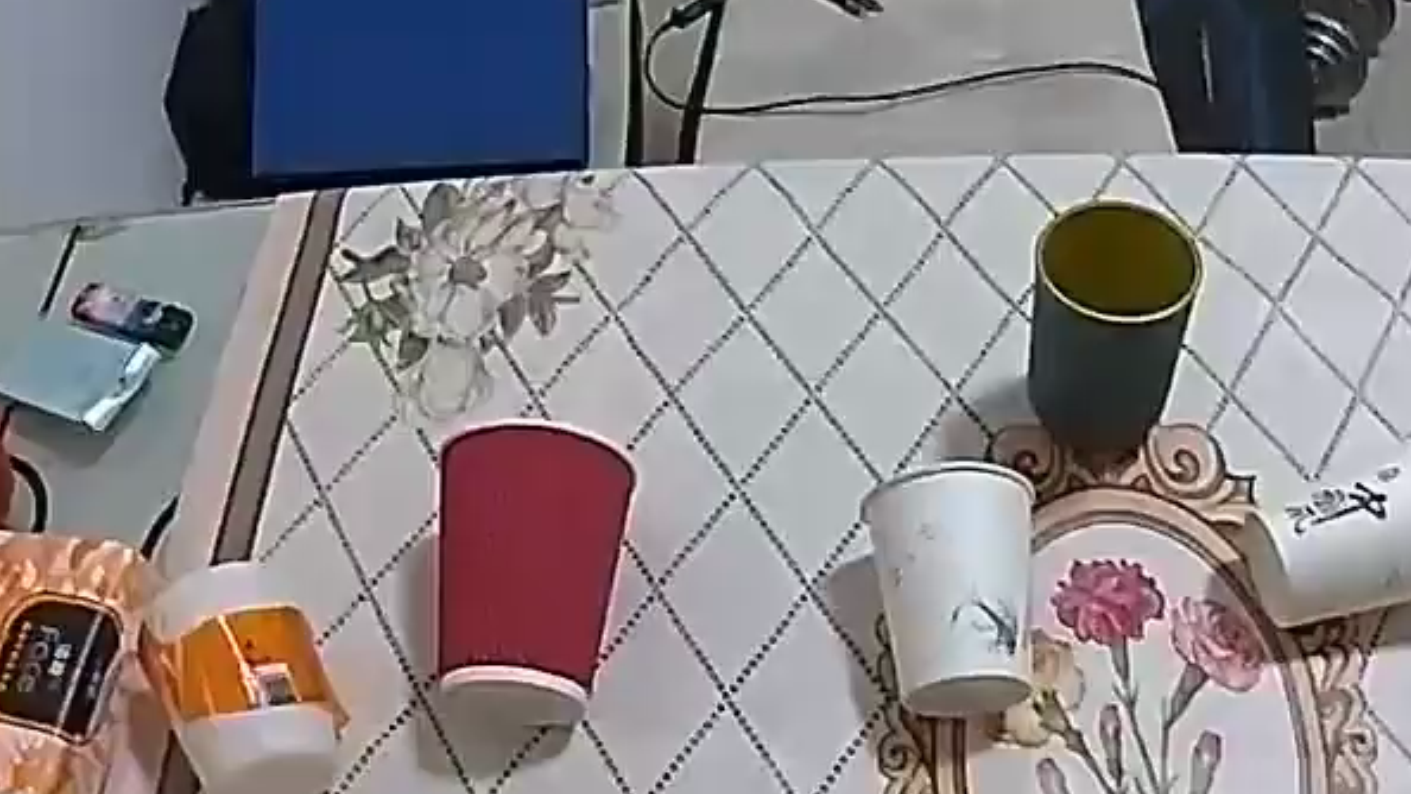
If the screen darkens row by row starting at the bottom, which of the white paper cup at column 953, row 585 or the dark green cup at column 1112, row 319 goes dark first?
the white paper cup
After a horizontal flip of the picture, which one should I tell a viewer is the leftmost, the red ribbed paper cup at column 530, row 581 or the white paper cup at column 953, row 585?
the white paper cup
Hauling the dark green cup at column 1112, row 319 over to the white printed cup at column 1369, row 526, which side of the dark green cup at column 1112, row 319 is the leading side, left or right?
right
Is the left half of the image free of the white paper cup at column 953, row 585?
yes
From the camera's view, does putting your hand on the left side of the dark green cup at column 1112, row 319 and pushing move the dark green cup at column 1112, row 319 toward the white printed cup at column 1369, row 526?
yes
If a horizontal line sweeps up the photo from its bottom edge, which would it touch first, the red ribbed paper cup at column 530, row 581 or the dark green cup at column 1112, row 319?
the red ribbed paper cup
